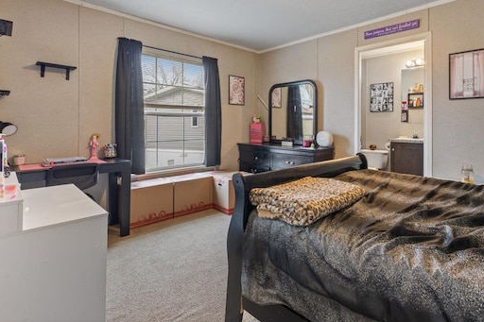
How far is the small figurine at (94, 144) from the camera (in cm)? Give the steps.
Endpoints: (94, 133), (92, 158)
Real span ≈ 28.7 cm
Apparent span = √((94 - 92)² + (158 - 133)²) = 25 px
Focal length ≈ 280 px
Distance from the camera = focal length × real span / apparent span = 280 × 28.7 / 25 = 321.4 cm
